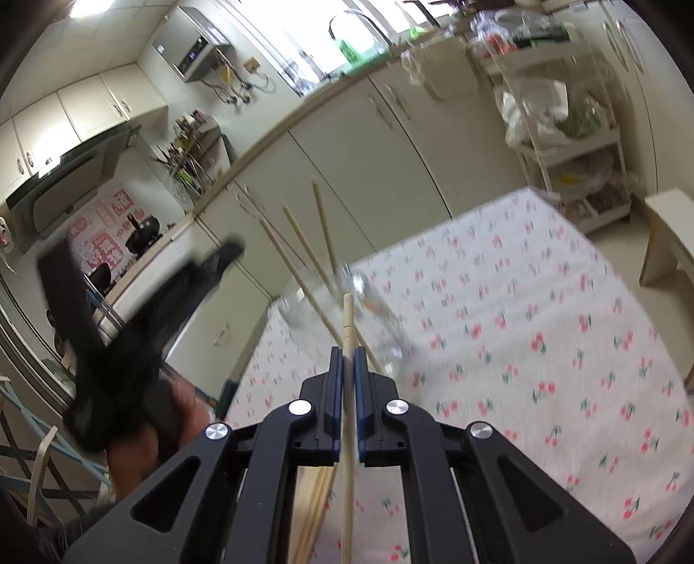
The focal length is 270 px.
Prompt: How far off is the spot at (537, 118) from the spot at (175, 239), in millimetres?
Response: 1539mm

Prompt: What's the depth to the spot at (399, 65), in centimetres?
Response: 62.0cm

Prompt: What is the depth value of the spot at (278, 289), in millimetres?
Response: 1526mm

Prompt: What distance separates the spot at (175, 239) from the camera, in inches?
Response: 44.6in

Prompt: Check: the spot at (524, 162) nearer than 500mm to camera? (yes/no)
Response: No

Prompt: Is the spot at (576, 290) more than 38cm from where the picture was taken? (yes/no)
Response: No

